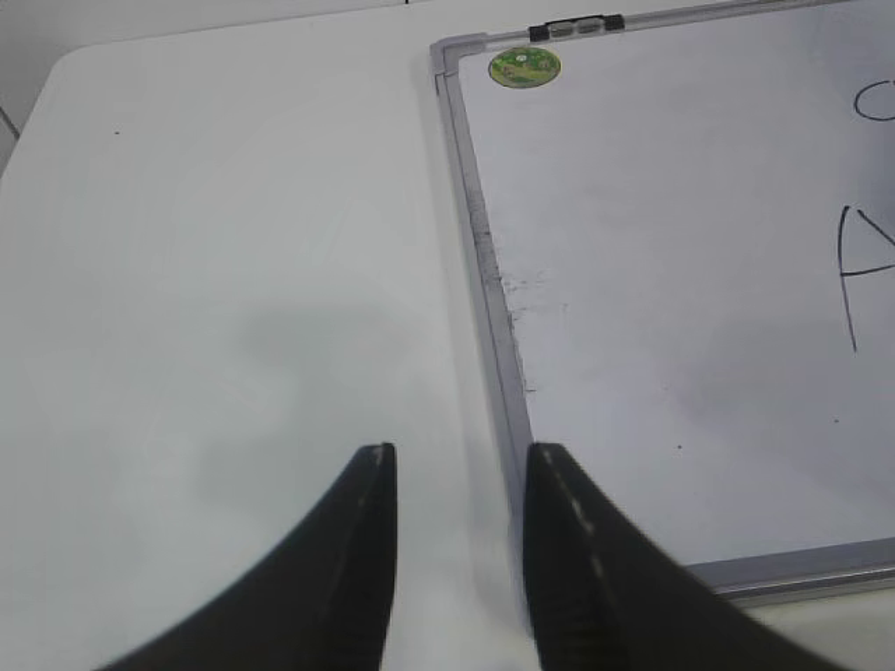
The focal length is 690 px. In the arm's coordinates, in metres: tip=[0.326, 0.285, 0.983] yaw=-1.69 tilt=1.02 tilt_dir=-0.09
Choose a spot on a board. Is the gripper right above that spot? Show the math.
Board: pixel (671, 252)
Spot straight below the gripper: below the picture
Error right in the picture ≈ 0.119 m
Error up in the picture ≈ 0.235 m
Picture right, in the arm's axes = (cos(yaw), sin(yaw)) = (cos(-1.69), sin(-1.69)) = (-0.119, -0.993)
Picture up, in the arm's axes = (-sin(yaw), cos(yaw)) = (0.993, -0.119)
Move = error right × picture right + error up × picture up = 0.119 × (-0.119, -0.993) + 0.235 × (0.993, -0.119) = (0.219, -0.146) m
Target = tip + move = (0.326, 0.285) + (0.219, -0.146) = (0.545, 0.139) m
Length of the move = √(0.219² + (-0.146)²) = 0.263 m
Lined up (within 0.02 m)? 0.263 ≥ 0.02, so no
